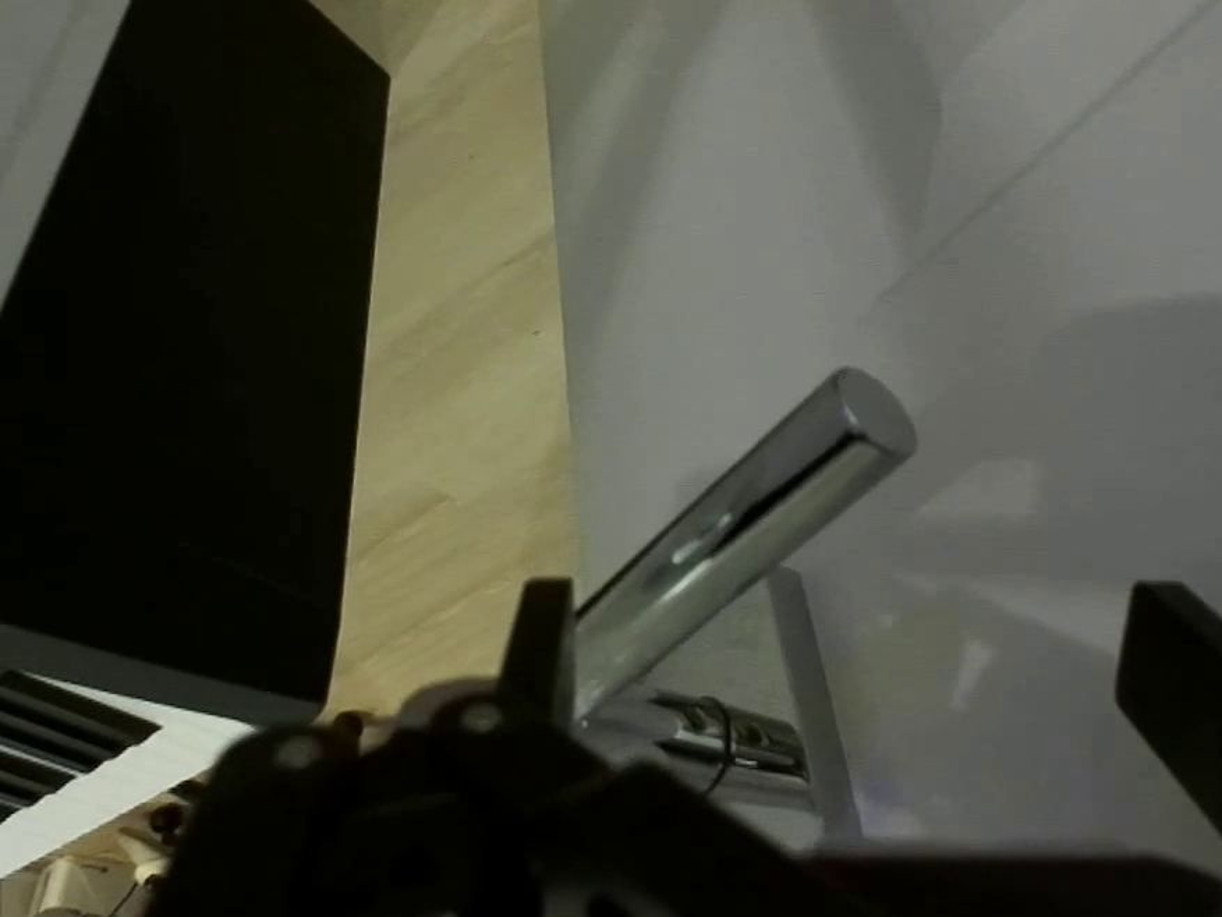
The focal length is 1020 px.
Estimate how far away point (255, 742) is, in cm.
10.8
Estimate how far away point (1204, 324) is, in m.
0.197
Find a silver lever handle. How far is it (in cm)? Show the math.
Location: (842, 441)
Opposite edges: (690, 505), (754, 582)
Size in the image = √((754 - 690)² + (582 - 505)²) = 100 px
Actual size ≈ 1.7 cm
Depth = focal length · actual size / size in the image = 1020 · 1.7 / 100 = 17.3 cm
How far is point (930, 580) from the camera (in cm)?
22.9
